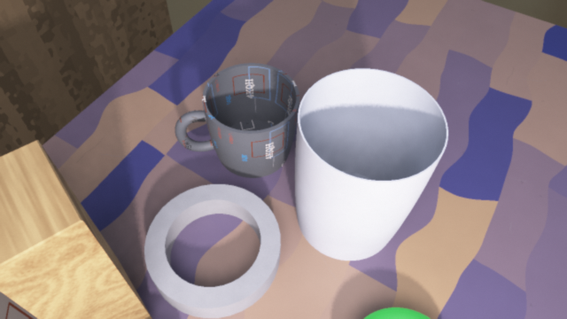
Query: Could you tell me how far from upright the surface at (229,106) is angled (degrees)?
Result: 6 degrees
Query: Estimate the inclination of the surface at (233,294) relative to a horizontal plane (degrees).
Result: 0 degrees
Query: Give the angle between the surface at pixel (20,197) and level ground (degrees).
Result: 0 degrees
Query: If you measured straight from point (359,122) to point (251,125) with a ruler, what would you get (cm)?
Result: 12.7 cm
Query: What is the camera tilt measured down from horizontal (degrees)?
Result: 54 degrees
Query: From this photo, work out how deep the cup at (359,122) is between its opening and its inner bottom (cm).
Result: 12.3 cm
